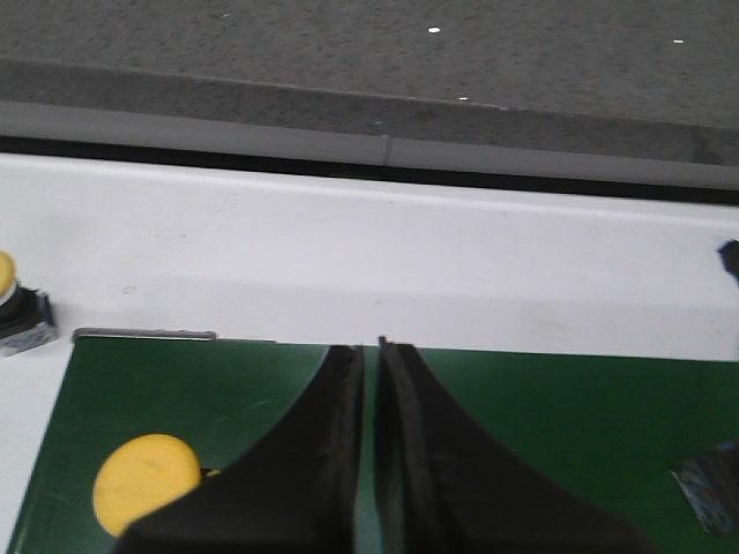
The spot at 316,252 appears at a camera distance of 17.1 inches.
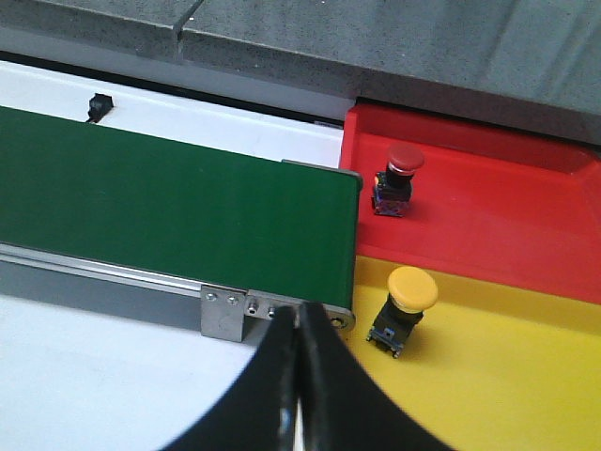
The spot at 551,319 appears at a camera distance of 16.8 inches.
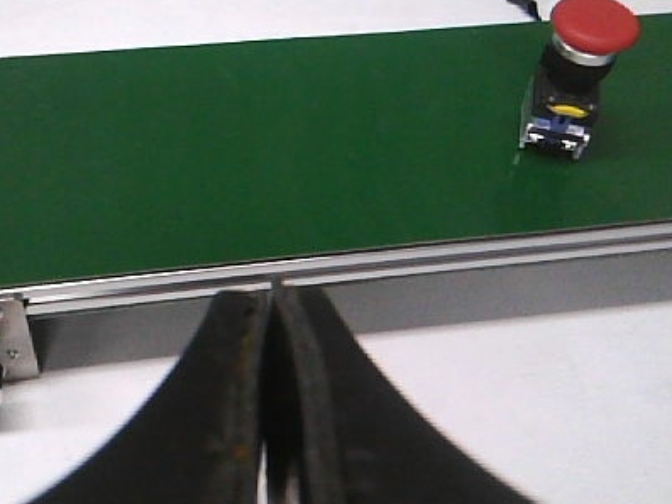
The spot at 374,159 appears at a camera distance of 16.0 inches.
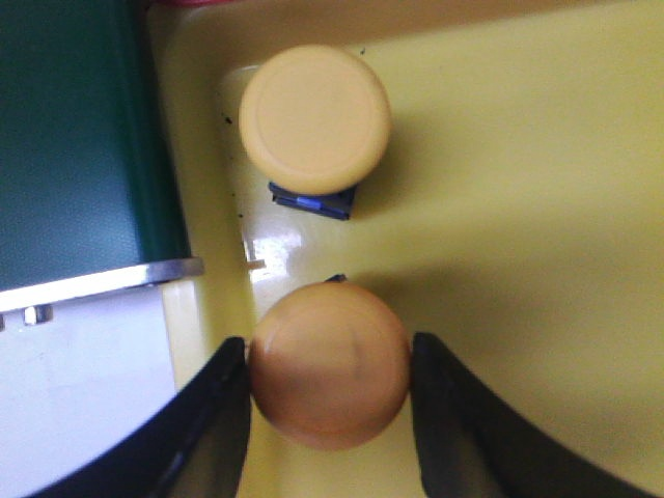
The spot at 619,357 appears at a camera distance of 8.0 inches.
